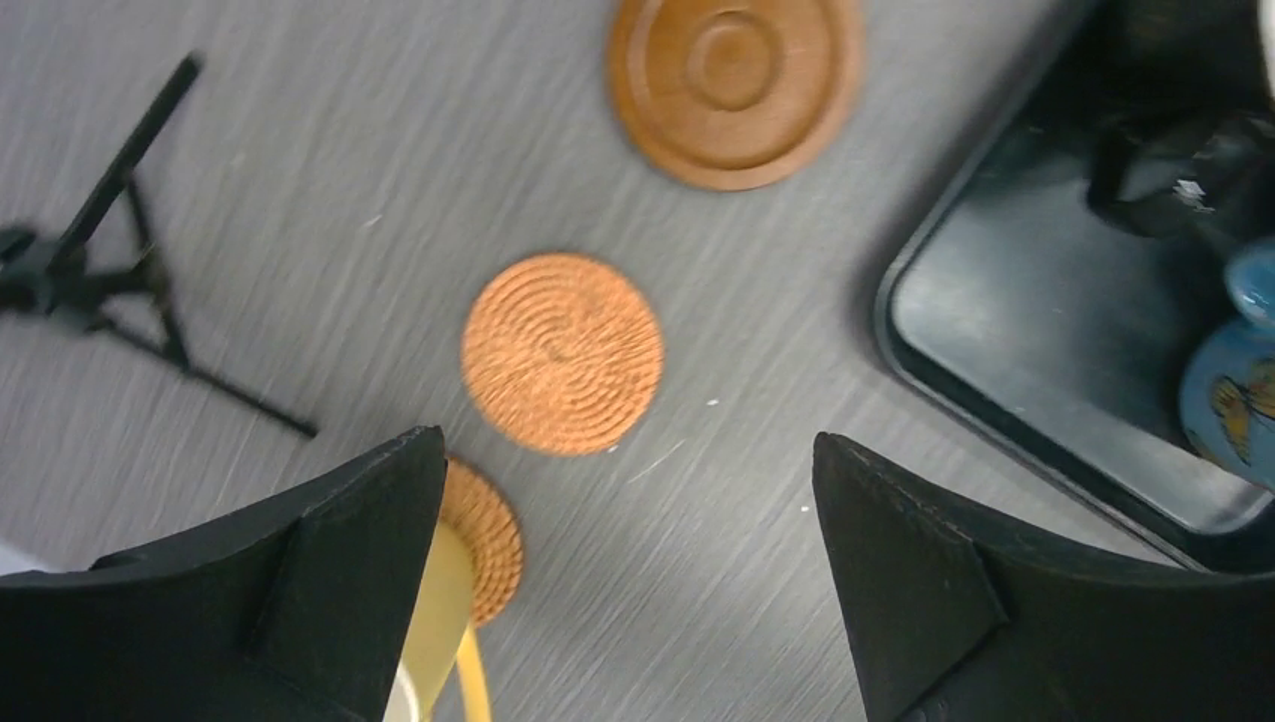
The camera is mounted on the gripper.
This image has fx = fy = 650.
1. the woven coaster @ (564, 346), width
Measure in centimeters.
9.7 centimeters.
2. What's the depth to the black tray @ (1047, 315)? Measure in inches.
11.7 inches.
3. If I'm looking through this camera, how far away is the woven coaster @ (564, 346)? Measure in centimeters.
31.3 centimeters.
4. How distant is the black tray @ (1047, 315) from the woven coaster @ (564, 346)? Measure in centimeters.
22.5 centimeters.
